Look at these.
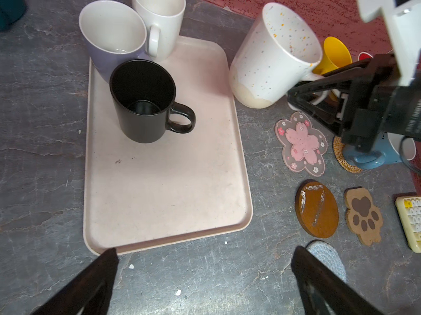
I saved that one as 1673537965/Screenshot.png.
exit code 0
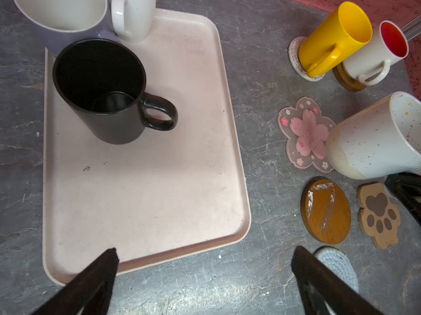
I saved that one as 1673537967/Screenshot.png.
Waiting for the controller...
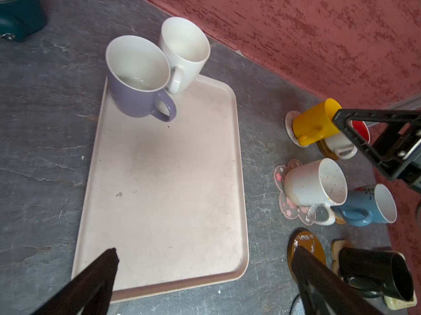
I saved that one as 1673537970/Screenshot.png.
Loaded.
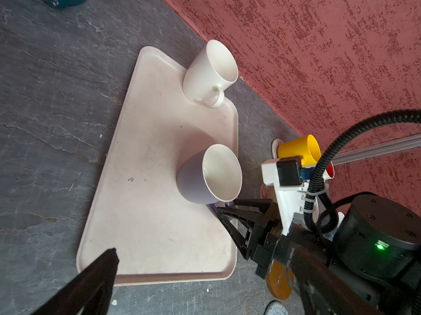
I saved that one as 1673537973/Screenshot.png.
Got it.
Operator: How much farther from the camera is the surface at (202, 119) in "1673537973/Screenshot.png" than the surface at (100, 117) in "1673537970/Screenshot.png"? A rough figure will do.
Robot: 13 cm
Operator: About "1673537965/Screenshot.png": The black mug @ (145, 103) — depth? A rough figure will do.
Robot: 32 cm
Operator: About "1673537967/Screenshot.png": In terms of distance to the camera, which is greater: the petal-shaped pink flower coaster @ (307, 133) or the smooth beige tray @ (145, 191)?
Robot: the petal-shaped pink flower coaster
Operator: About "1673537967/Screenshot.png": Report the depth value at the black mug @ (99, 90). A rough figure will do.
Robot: 24 cm
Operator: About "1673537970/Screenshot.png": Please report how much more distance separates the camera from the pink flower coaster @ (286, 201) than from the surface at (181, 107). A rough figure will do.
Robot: 6 cm
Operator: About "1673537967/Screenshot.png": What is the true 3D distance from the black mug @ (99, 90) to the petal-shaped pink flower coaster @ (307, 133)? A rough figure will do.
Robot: 38 cm
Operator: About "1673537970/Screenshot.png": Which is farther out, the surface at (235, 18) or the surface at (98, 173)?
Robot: the surface at (235, 18)
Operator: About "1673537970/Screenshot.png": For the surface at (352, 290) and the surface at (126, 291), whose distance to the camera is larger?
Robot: the surface at (126, 291)
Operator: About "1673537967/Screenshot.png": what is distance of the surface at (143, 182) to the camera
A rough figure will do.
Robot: 25 cm
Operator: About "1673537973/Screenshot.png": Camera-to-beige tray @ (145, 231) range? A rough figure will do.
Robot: 27 cm
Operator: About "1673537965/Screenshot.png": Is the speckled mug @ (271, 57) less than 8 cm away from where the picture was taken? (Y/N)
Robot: N
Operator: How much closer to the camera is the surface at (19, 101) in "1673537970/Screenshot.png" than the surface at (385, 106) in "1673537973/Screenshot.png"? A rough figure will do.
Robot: 36 cm
